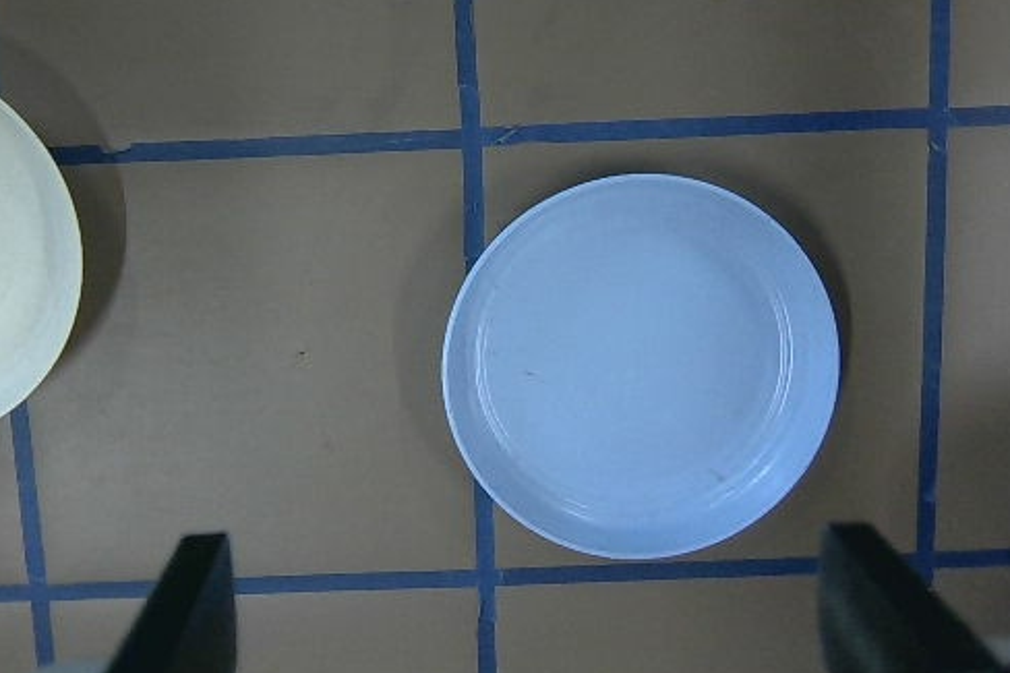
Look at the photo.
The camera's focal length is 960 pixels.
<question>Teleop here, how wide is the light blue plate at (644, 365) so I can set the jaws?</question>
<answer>200 mm</answer>
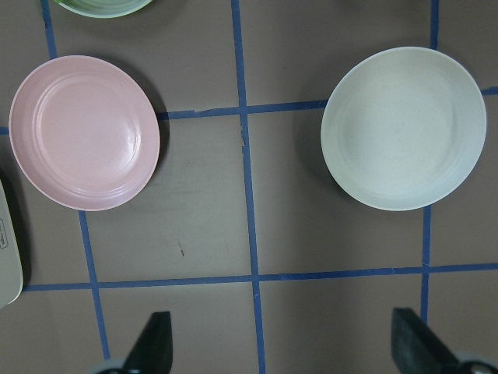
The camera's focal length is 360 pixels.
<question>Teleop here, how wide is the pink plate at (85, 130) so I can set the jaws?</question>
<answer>197 mm</answer>
